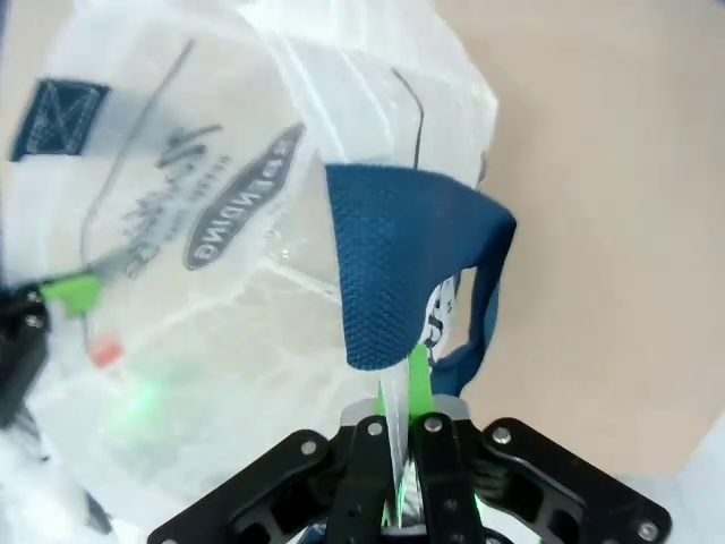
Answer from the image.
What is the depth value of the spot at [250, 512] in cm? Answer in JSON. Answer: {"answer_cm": 8.4}
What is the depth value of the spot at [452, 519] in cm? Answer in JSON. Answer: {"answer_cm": 7.2}
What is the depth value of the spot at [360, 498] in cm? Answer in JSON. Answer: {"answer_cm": 8.4}
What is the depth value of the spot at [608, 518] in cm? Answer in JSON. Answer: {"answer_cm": 6.8}
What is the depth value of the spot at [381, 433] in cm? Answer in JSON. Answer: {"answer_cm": 10.7}
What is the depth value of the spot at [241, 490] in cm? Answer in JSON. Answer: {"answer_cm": 8.8}
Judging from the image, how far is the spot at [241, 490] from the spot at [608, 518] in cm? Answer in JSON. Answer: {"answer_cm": 8.5}
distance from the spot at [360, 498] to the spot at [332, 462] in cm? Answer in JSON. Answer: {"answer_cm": 2.1}
